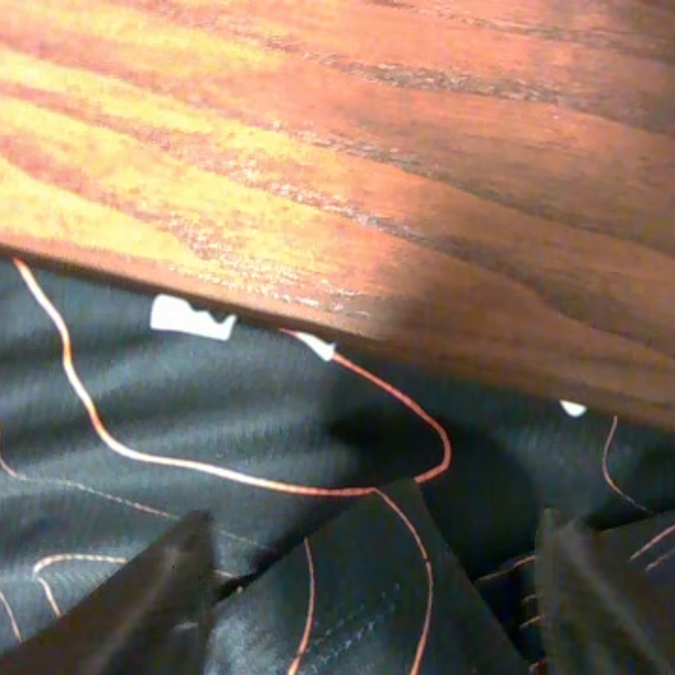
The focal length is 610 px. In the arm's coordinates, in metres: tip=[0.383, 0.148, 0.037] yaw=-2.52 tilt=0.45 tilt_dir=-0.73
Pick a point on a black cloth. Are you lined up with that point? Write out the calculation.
Black cloth: at (14, 428)
Spot straight below the gripper: (384, 519)
Gap right in the picture ≈ -0.086 m
Gap up in the picture ≈ 0.014 m
Picture right, in the arm's axes = (cos(yaw), sin(yaw)) = (cos(-2.52), sin(-2.52)) = (-0.813, -0.582)
Picture up, in the arm's axes = (-sin(yaw), cos(yaw)) = (0.582, -0.813)
Move = gap right × picture right + gap up × picture up = -0.086 × (-0.813, -0.582) + 0.014 × (0.582, -0.813) = (0.078, 0.039) m
Goal = tip + move = (0.383, 0.148) + (0.078, 0.039) = (0.461, 0.187) m
Distance to move = √(0.078² + 0.039²) = 0.087 m
Lined up (within 0.02 m)? 0.087 ≥ 0.02, so no
